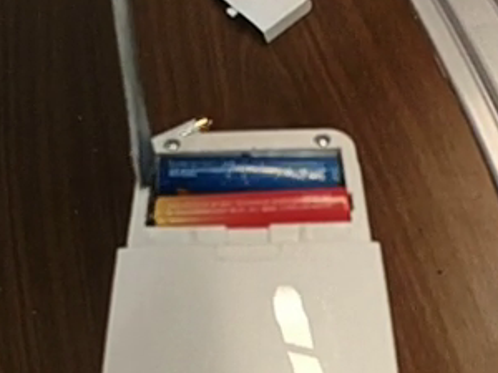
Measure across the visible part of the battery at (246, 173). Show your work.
Actual size ~ 4.3 cm
Opposite edges: (158, 176), (340, 170)
Apparent size = sqrt((340 - 158)**2 + (176 - 170)**2) = 182 px
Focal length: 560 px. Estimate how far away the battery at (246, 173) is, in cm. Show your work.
Depth = focal length * actual size / apparent size = 560 * 4.3 / 182 = 13.2 cm
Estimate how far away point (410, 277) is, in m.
0.225
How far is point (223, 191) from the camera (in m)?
0.127
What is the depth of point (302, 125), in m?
0.267
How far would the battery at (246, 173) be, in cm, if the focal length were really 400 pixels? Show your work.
Depth = focal length * actual size / apparent size = 400 * 4.3 / 182 = 9.5 cm
